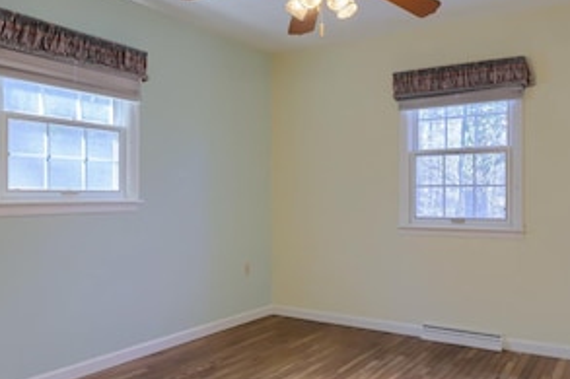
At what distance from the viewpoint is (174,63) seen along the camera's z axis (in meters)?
4.15

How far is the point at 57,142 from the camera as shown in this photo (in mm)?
3454

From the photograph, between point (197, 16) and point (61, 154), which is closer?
point (61, 154)

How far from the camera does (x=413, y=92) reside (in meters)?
4.15

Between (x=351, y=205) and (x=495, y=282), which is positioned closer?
(x=495, y=282)

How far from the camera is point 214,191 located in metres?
4.53

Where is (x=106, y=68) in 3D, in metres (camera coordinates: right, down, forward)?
(-1.14, -0.78, 3.59)

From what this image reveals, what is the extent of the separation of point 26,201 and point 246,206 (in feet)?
6.52

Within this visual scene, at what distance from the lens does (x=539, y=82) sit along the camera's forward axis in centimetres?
366

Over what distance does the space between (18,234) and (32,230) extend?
8 cm

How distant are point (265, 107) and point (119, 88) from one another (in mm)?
1647

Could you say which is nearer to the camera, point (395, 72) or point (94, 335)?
point (94, 335)

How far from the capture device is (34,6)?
3276 millimetres

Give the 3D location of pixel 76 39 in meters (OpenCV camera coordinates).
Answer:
(-1.24, -0.90, 3.39)

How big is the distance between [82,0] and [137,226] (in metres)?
1.52

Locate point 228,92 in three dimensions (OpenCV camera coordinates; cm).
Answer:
(-46, -83, 464)

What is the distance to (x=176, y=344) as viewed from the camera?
4099mm

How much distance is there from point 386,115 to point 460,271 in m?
1.42

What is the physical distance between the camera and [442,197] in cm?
416

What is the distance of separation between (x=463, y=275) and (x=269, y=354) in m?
1.60

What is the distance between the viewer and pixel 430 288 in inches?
164
